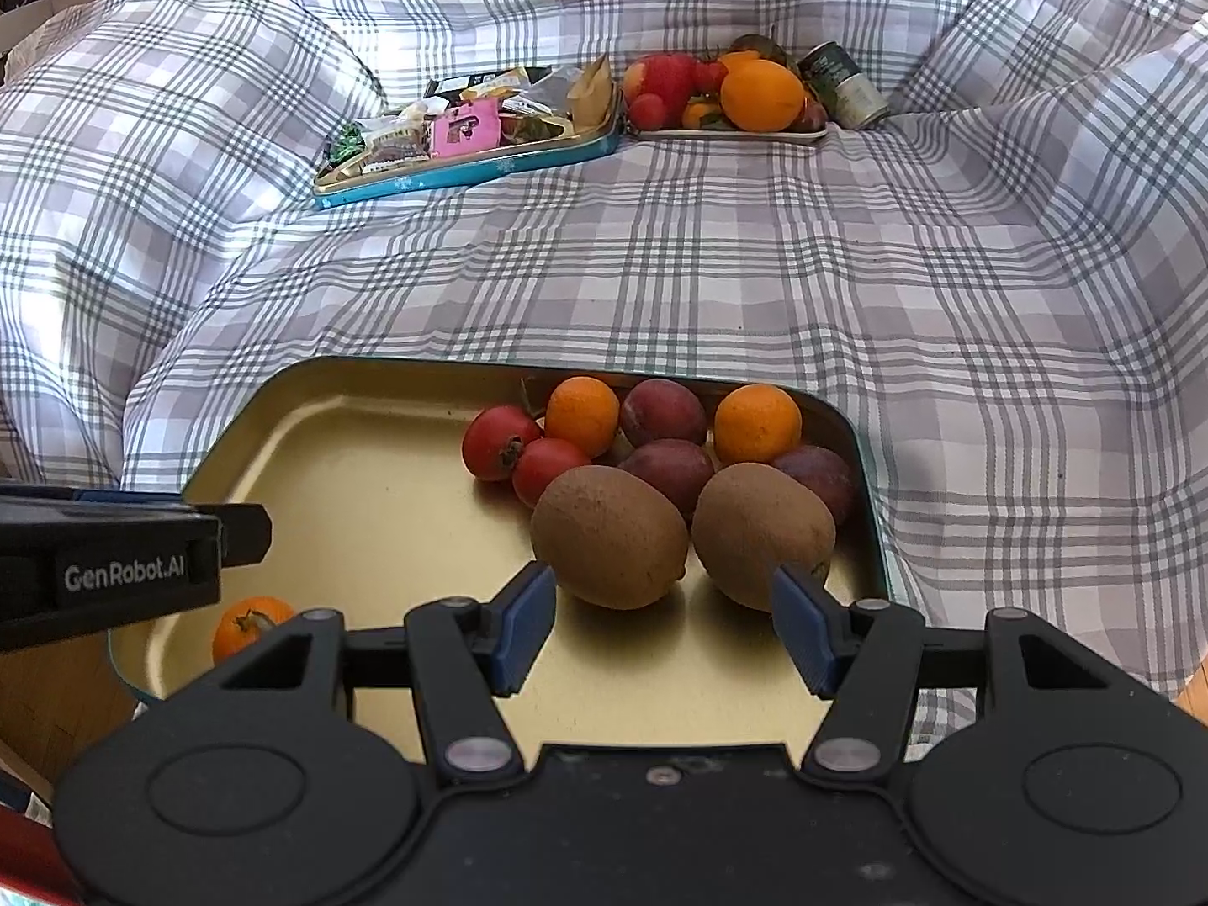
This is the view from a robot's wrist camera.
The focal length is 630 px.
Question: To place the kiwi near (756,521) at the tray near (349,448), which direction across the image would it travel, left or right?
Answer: Left

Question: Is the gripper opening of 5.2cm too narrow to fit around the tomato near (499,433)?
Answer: No

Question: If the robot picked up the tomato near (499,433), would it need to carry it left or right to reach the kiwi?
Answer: Right

